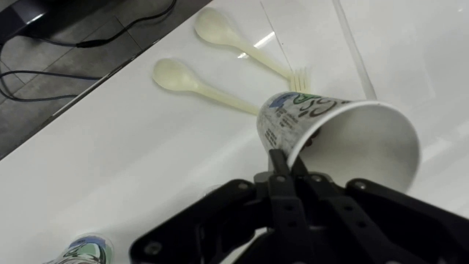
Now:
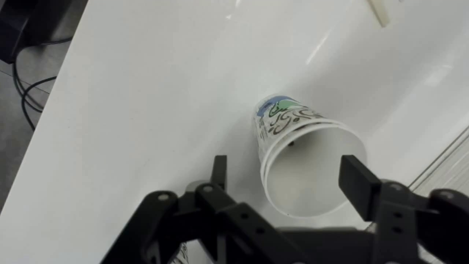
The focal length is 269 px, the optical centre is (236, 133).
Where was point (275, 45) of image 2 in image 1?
[236, 151]
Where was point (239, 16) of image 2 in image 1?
[217, 123]
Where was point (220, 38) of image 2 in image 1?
[198, 133]
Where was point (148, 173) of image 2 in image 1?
[97, 213]
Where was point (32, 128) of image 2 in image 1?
out of view
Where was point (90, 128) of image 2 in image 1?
[65, 163]
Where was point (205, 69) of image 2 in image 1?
[178, 150]
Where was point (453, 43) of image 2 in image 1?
hidden
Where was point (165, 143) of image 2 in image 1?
[122, 194]
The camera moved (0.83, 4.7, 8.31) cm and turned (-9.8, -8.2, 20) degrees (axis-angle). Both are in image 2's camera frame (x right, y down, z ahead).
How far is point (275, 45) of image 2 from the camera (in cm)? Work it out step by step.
Match in image 1: (236, 151)
Lens distortion: small
Corrected for the turn = (236, 151) rotated by (9.8, 8.2, -20) degrees = (272, 98)
Shift in y = 98 - 45 = 53 px
Pixels from centre = 98 - 133 = -35 px
Depth = (focal length × move down - pixels from centre × move ahead) / shift = (269 × 4.7 - (-35) × 8.31) / 53 = (1264.3 - (-290.85)) / 53 = 1555.15 / 53 = 29.3 cm
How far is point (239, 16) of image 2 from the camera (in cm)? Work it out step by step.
Match in image 1: (217, 123)
Lens distortion: small
Corrected for the turn = (217, 123) rotated by (9.8, 8.2, -20) degrees = (244, 78)
Shift in y = 78 - 16 = 62 px
Pixels from centre = 78 - 133 = -55 px
Depth = (focal length × move down - pixels from centre × move ahead) / shift = (269 × 4.7 - (-55) × 8.31) / 62 = (1264.3 - (-457.05)) / 62 = 1721.35 / 62 = 27.8 cm
